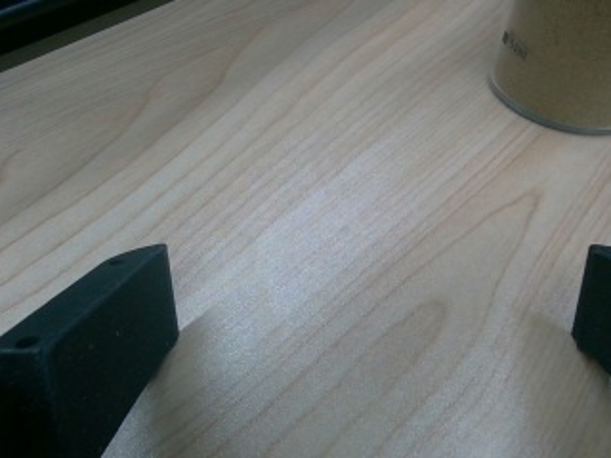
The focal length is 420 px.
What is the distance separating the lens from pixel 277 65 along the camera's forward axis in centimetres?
18.4

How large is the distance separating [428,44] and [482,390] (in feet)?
0.514

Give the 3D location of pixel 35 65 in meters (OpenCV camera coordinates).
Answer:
(-0.119, -0.072, 0.192)

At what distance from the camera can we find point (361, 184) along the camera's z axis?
139 mm

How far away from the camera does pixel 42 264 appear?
12.6 cm

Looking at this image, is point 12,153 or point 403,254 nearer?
point 403,254

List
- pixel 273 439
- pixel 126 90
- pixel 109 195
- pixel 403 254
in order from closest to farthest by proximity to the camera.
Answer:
pixel 273 439, pixel 403 254, pixel 109 195, pixel 126 90

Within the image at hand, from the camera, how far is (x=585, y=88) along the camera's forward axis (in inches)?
5.43

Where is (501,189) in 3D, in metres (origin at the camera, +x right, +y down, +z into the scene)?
(0.066, -0.013, 0.134)

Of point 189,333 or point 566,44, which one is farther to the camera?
point 566,44

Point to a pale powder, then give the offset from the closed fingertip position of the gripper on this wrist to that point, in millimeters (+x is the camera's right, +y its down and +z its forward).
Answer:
[592, 58], offset (78, -65, 19)

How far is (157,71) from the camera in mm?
185

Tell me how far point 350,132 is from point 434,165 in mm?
34

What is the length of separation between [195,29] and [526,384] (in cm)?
20.4

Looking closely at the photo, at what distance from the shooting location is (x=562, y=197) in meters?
0.130

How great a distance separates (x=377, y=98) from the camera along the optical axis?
0.166 meters

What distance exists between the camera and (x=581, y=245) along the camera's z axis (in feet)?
0.390

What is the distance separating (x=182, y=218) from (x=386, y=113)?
0.086 metres
